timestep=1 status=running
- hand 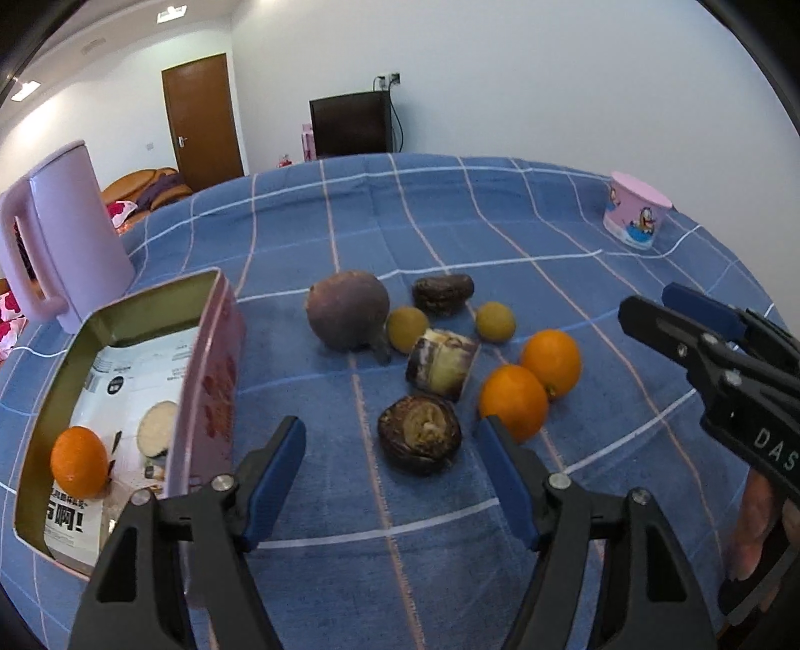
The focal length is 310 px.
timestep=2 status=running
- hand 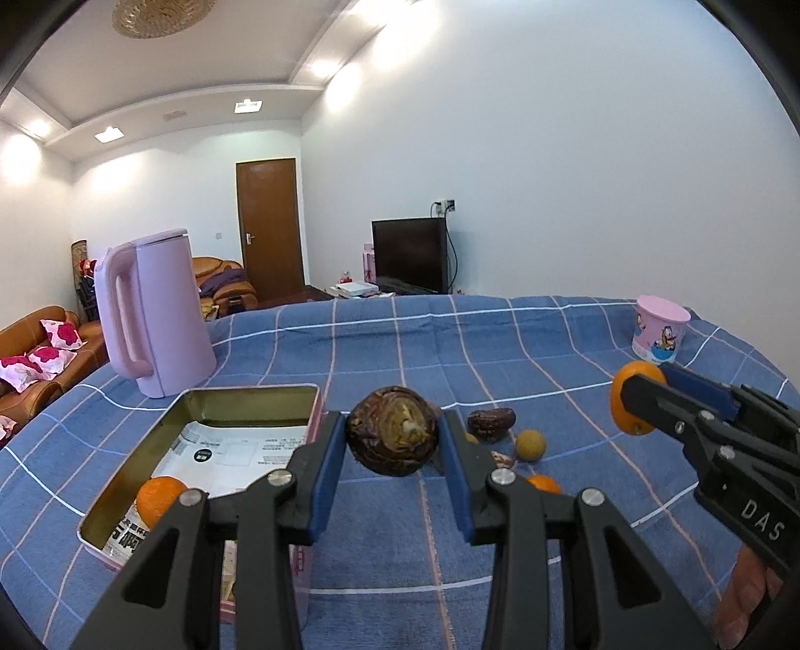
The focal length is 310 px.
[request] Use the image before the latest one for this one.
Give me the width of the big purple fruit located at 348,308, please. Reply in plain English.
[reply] About 2 inches.
